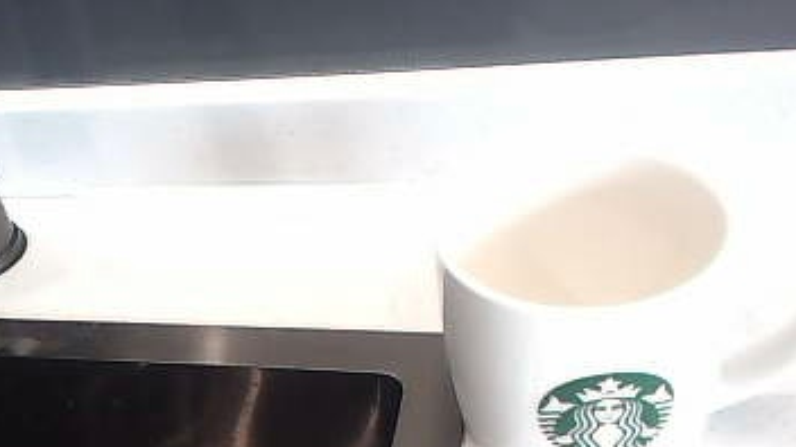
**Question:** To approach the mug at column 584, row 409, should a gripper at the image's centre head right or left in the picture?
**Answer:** right

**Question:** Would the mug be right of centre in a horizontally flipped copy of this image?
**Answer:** no

